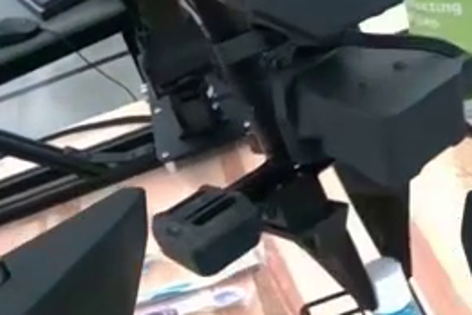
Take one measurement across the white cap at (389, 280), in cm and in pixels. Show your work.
Actual span ≈ 2.7 cm
Endpoints: (384, 257), (396, 310)
Span in the image = √((396 − 384)² + (310 − 257)²) = 54 px
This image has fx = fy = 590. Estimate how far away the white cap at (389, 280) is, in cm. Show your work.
Distance = focal length × actual span / span in the image = 590 × 2.7 / 54 = 29.5 cm
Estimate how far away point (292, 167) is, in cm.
27.2
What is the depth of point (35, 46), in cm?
102.6
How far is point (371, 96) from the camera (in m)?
0.224
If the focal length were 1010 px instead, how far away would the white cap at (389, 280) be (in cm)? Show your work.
Distance = focal length × actual span / span in the image = 1010 × 2.7 / 54 = 50.5 cm
